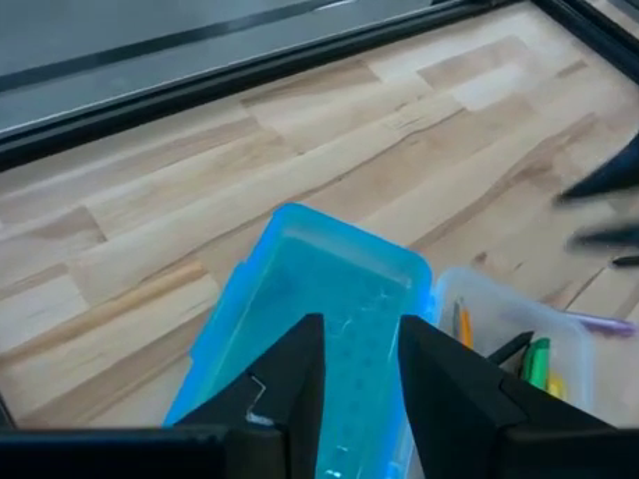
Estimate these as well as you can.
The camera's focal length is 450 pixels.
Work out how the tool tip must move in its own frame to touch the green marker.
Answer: 15.3 centimetres to the right, 14.4 centimetres down, 19.8 centimetres forward.
